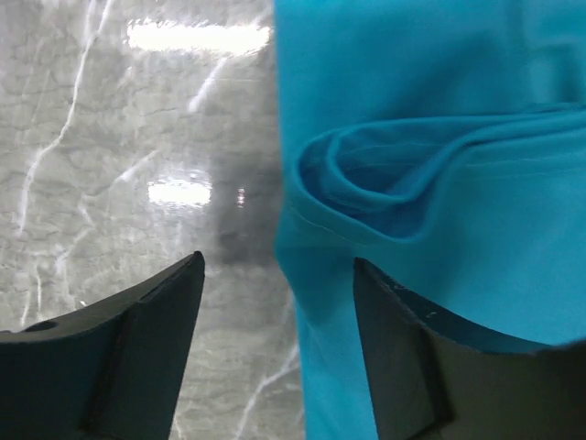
The point at [332, 178] lies at roughly 13 cm from the camera.
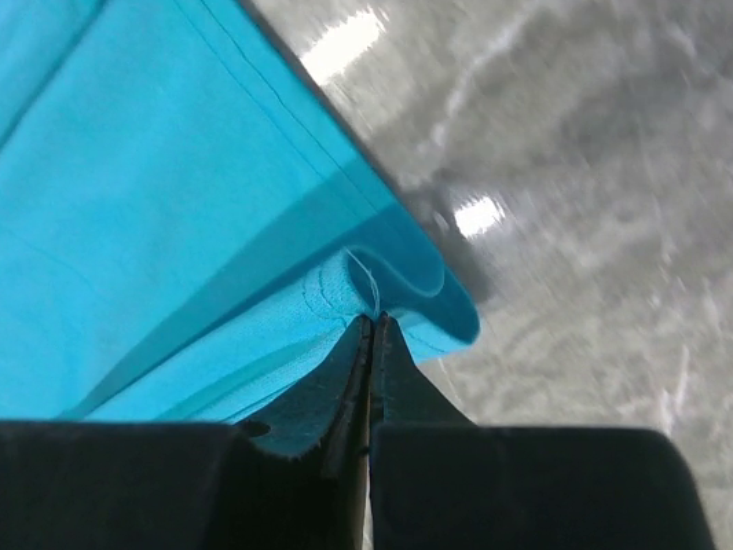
The point at [103, 121] lies at roughly 21 cm from the camera.
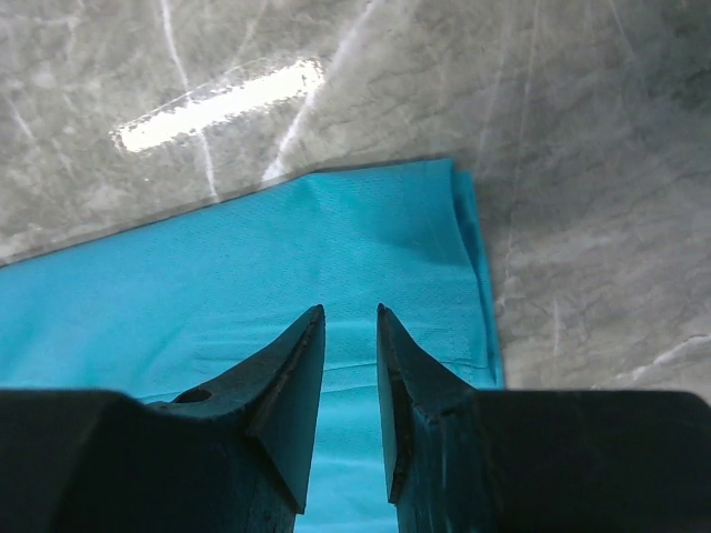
The point at [214, 73] lies at roughly 16 cm from the camera.
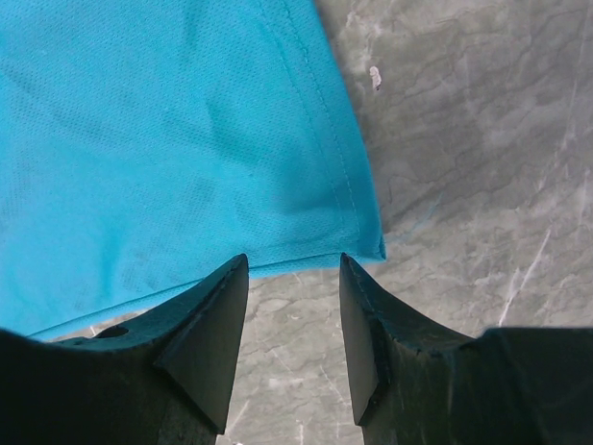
The point at [572, 93] lies at roughly 13 cm from the camera.
